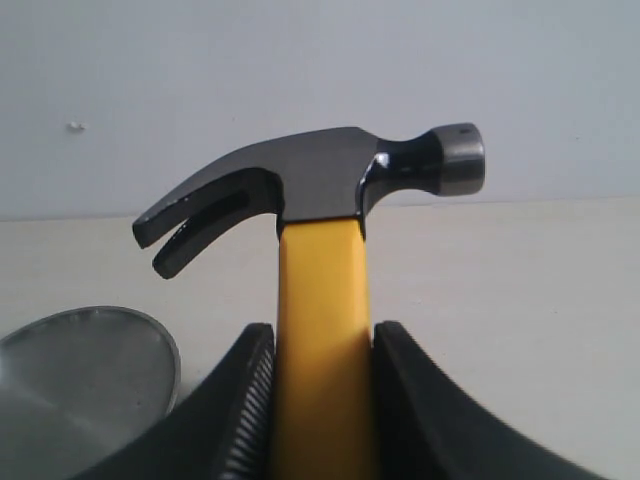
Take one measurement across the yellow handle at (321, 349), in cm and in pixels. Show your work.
Actual size ≈ 1.9 cm
Edge pixels: (276, 349), (370, 349)
Apparent size = 370 − 276 = 94 px
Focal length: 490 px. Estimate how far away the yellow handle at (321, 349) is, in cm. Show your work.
Depth = focal length × actual size / apparent size = 490 × 1.9 / 94 = 9.9 cm
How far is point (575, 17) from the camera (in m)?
0.460
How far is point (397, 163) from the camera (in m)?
0.129
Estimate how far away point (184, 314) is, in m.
0.495
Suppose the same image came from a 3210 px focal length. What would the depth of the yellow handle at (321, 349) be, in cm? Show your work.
Depth = focal length × actual size / apparent size = 3210 × 1.9 / 94 = 64.9 cm
